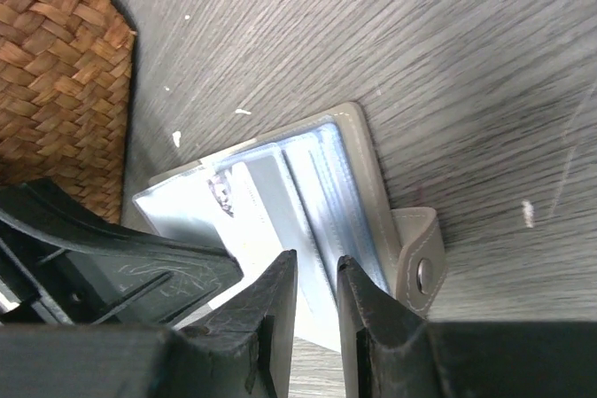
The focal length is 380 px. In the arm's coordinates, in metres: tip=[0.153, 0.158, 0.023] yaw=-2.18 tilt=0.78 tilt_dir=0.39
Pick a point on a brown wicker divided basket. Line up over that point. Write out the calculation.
Brown wicker divided basket: at (42, 49)
Going straight down, the gripper lands at: (331, 253)
Gap right in the picture ~ -0.139 m
Gap up in the picture ~ 0.073 m
Picture right, in the arm's axes = (cos(yaw), sin(yaw)) = (cos(-2.18), sin(-2.18)) = (-0.572, -0.820)
Picture up, in the arm's axes = (-sin(yaw), cos(yaw)) = (0.820, -0.572)
Move = gap right * picture right + gap up * picture up = -0.139 * (-0.572, -0.820) + 0.073 * (0.820, -0.572) = (0.139, 0.072) m
Goal = tip + move = (0.153, 0.158) + (0.139, 0.072) = (0.292, 0.230) m
Length of the move = sqrt(0.139**2 + 0.072**2) = 0.157 m
Lined up before the move (within 0.02 m)? 0.157 >= 0.02, so no
